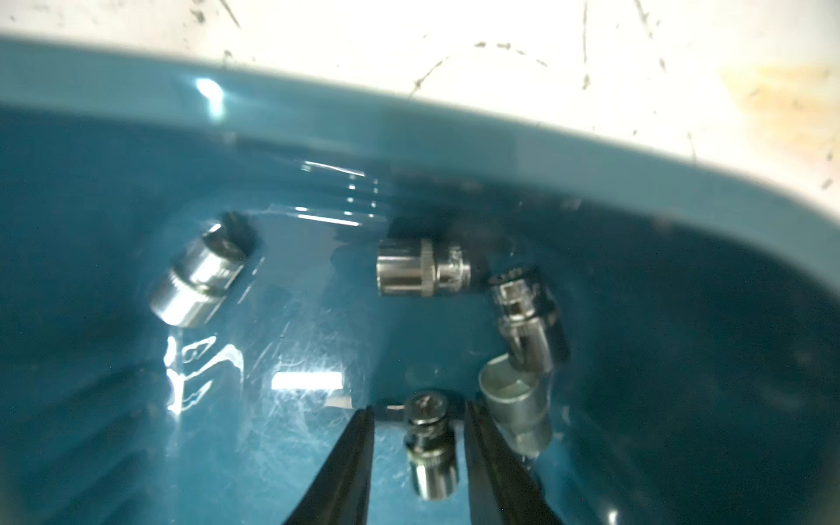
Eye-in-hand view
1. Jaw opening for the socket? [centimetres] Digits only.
1.6
